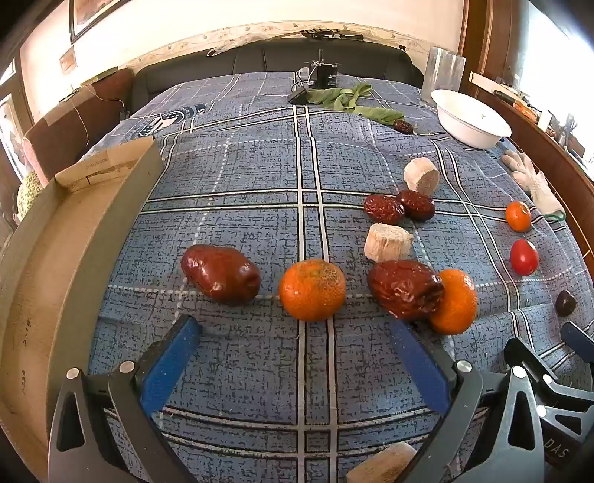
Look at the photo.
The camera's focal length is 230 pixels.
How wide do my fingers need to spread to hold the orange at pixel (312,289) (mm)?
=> About 30 mm.
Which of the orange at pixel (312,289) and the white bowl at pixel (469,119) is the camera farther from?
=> That's the white bowl.
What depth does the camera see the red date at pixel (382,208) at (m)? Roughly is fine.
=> Looks like 0.15 m.
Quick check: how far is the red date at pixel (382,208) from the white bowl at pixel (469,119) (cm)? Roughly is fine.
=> Estimated: 35 cm.
